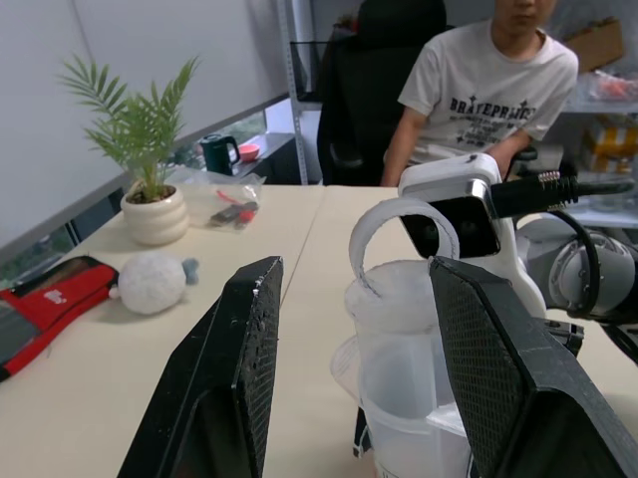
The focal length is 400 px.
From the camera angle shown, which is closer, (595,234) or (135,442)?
(135,442)

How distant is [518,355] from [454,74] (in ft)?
3.777

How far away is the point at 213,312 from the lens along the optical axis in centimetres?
7.4

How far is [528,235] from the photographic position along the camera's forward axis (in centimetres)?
27.6

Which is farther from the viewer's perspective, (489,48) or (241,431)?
(489,48)

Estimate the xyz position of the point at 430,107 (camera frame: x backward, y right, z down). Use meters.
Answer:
(-1.111, 0.318, -0.379)

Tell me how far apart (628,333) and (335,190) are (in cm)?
55.2

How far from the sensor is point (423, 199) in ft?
0.615

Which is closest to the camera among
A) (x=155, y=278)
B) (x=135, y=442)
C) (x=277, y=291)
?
(x=135, y=442)

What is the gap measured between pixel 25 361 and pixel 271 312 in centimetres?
46.2

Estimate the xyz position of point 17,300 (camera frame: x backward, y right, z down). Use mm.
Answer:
(-488, -375, 75)

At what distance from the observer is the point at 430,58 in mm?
1063

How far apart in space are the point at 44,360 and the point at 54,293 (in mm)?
101

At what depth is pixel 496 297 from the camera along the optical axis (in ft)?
0.239

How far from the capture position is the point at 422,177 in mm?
191

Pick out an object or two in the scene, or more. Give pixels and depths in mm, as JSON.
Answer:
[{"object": "white printed T-shirt", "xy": [488, 91], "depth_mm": 1064}]

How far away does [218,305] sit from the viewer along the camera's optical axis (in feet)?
0.244

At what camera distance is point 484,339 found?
70 millimetres
